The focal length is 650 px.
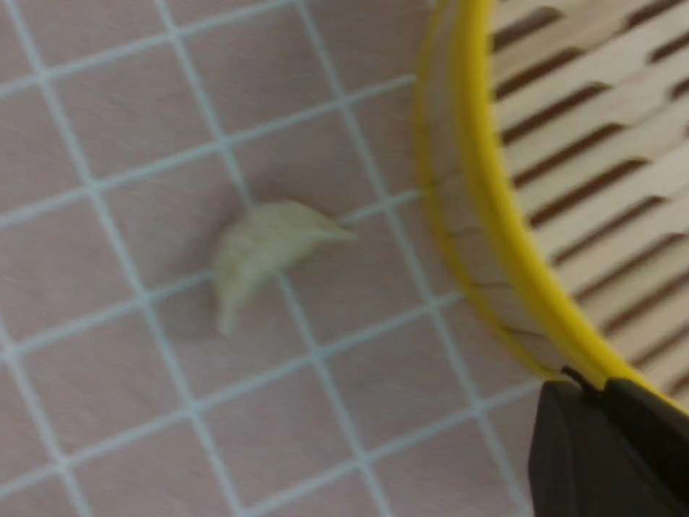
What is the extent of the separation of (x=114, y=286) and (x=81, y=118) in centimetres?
6.1

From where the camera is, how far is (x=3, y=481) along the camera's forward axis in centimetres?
22.0

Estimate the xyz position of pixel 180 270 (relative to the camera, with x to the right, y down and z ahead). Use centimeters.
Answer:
(-5.9, 0.4, 23.4)

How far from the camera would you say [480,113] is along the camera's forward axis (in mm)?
185

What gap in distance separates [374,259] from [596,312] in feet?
0.264

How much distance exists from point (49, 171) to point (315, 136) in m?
0.095

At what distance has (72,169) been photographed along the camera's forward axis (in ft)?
0.753

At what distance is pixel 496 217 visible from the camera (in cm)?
18.4

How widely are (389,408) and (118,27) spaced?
171mm

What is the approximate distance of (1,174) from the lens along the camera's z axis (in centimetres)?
22.5

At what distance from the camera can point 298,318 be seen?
240 mm

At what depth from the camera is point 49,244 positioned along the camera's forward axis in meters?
0.227

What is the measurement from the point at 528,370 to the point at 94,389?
161 millimetres

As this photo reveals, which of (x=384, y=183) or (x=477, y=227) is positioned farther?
(x=384, y=183)

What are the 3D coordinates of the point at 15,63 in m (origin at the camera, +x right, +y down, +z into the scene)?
(-0.115, -0.068, 0.228)

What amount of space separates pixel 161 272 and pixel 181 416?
5.2 centimetres

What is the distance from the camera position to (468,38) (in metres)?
0.190

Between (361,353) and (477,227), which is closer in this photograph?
(477,227)

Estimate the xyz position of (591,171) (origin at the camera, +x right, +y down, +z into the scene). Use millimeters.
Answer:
(87, -30, 230)

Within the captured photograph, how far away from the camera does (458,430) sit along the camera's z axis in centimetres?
24.6
